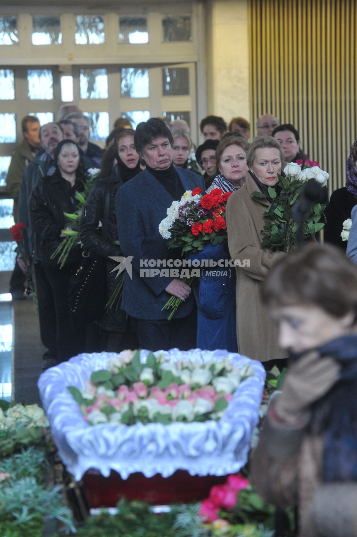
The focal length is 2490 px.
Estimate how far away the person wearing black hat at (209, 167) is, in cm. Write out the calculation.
Edges: (210, 139), (206, 189)
True span ≈ 24.4 cm
Span in pixels = √((210 − 206)² + (189 − 139)²) = 50 px
Depth = focal length × true span / span in pixels = 2490 × 24.4 / 50 = 1215.1 cm
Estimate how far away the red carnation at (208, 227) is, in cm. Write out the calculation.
Edges: (209, 218), (209, 234)
True span ≈ 6.7 cm
Span in pixels = 234 − 218 = 16 px
Depth = focal length × true span / span in pixels = 2490 × 6.7 / 16 = 1042.7 cm
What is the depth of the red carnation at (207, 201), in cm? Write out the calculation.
Edges: (207, 194), (207, 209)
True span ≈ 6.8 cm
Span in pixels = 209 − 194 = 15 px
Depth = focal length × true span / span in pixels = 2490 × 6.8 / 15 = 1128.8 cm
